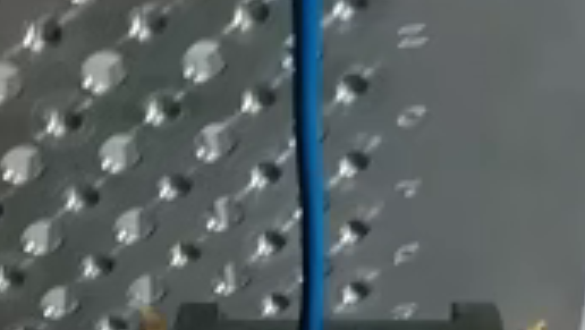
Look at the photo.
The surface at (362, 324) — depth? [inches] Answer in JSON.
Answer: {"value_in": 5}
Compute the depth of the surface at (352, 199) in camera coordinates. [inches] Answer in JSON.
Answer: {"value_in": 9}
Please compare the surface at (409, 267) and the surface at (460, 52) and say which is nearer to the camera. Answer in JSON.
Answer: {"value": "surface at (460, 52)"}
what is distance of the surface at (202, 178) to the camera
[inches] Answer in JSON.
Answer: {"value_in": 9}
